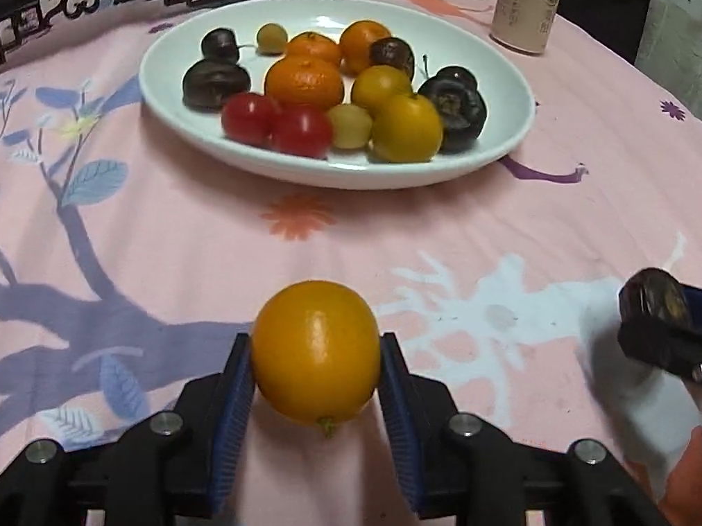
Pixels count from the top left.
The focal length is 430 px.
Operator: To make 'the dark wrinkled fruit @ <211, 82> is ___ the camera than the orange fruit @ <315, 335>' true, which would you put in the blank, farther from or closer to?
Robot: farther from
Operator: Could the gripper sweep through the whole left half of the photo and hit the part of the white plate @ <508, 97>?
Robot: no
